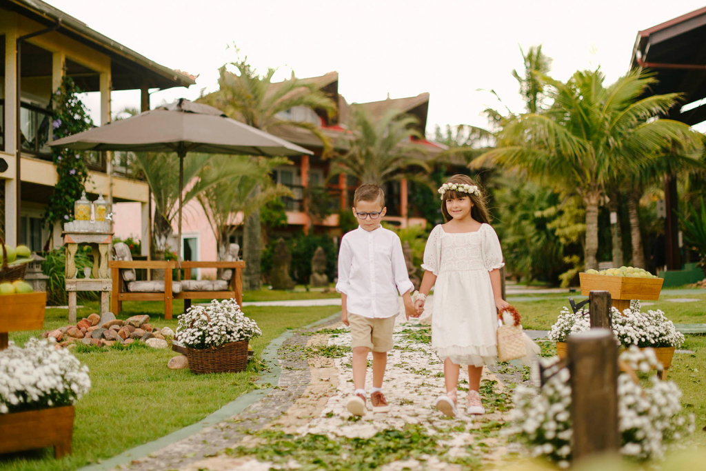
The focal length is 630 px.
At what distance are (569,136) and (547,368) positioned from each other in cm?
1176

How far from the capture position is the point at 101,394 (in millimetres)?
4457

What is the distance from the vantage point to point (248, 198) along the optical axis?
18.3m

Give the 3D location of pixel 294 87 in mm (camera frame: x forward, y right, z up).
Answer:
(18344, -1693, 4288)

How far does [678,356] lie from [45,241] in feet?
46.7

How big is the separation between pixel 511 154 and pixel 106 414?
38.9 ft

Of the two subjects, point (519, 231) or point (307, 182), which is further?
point (307, 182)

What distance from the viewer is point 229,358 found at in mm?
5305

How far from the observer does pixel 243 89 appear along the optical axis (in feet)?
58.2

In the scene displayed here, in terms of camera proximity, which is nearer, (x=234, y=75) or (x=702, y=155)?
(x=702, y=155)

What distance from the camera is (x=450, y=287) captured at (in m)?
4.05

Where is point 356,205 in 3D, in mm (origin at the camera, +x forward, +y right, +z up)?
(4273, 26, 201)

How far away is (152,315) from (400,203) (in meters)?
21.4

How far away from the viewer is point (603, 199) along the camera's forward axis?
15641mm

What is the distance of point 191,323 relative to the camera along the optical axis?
5.39 m

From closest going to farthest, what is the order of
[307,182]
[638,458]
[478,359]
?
[638,458] < [478,359] < [307,182]

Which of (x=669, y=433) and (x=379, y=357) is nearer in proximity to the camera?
(x=669, y=433)

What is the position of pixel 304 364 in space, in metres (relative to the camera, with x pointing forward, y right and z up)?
(5.79, -0.45, -1.18)

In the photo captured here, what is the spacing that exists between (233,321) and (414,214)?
2553 cm

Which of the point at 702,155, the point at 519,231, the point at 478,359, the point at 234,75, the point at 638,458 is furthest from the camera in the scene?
the point at 519,231

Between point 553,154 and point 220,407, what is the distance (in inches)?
447

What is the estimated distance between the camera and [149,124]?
9047 millimetres

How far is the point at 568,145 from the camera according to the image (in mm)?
12906
